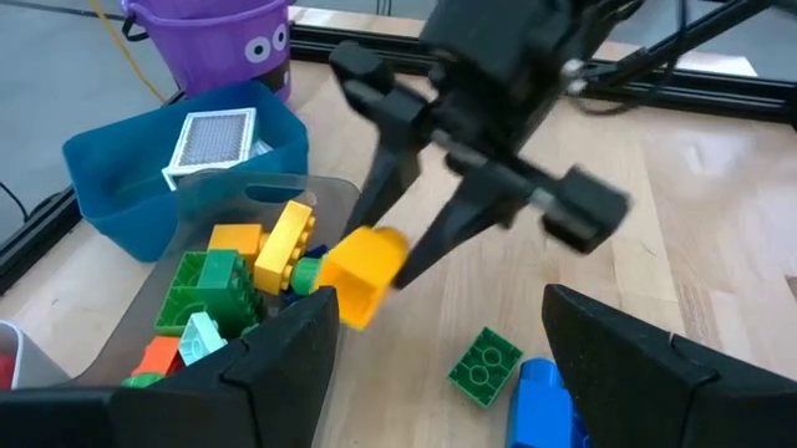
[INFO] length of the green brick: 5 centimetres
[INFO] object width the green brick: 3 centimetres
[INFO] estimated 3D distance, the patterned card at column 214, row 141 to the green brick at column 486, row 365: 30 centimetres
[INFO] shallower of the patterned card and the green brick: The green brick
